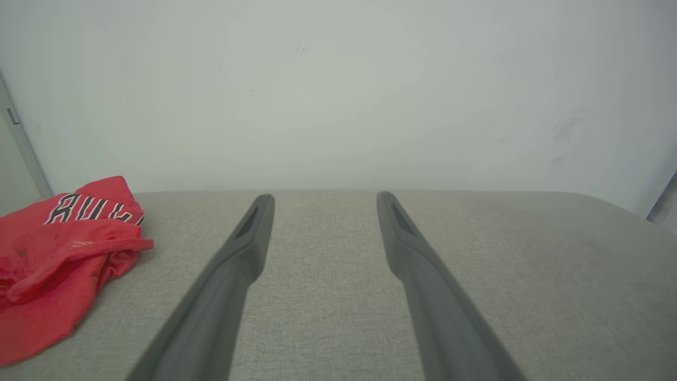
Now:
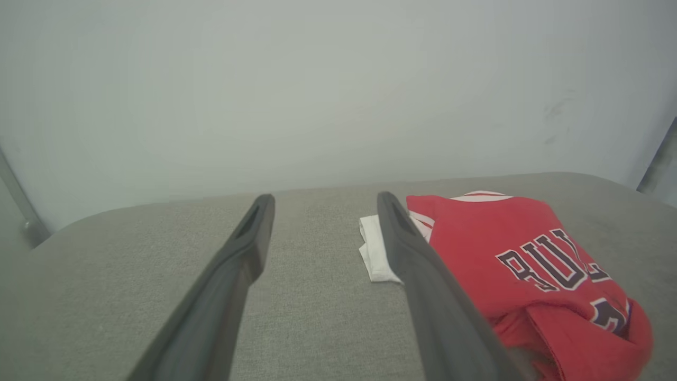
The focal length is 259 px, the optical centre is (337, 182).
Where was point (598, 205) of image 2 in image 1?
[595, 227]
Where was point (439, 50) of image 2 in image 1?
[448, 63]
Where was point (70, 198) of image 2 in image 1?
[84, 180]
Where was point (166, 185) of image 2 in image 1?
[175, 175]
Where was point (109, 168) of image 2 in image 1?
[123, 154]
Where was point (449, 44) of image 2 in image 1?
[459, 57]
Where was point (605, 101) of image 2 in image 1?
[616, 125]
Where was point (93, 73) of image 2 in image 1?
[115, 64]
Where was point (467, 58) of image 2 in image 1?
[476, 72]
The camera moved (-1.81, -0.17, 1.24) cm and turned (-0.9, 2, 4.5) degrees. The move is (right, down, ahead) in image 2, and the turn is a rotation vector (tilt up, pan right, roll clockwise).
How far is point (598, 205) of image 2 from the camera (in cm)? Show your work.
Match in image 1: (595, 227)
Lens distortion: too large to triangulate
Depth by eye ≈ 42.2 cm
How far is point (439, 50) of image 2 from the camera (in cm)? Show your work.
Match in image 1: (448, 63)
Lens distortion: small
Corrected for the turn = (448, 63) rotated by (0.9, -2, -4.5) degrees = (429, 52)
Shift in x = 429 − 439 = -10 px
Pixels from centre = 429 − 337 = 92 px
Depth = (focal length × move right − pixels from centre × move ahead) / shift = (259 × (-1.81) − 92 × 1.24) / (-10) = (-468.79 − 114.08) / (-10) = -582.87 / (-10) = 58.3 cm
